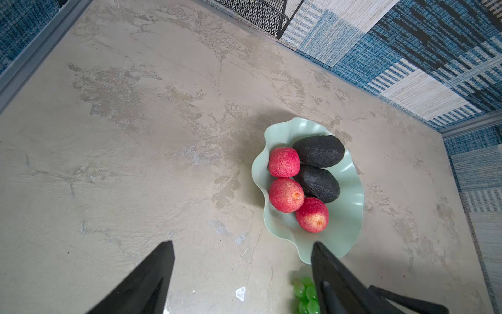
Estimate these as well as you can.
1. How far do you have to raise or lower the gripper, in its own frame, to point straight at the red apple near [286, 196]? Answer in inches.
down: 4.1
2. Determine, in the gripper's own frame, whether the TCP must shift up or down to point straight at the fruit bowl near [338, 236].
down
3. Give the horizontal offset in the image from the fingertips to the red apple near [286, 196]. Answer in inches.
right: 3.0
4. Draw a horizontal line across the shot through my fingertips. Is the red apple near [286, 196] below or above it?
above
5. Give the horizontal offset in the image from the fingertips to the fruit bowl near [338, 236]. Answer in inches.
right: 6.9
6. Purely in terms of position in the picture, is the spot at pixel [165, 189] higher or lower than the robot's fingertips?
higher
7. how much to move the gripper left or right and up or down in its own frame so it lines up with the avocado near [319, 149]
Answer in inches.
right: 5.7 and down: 2.1
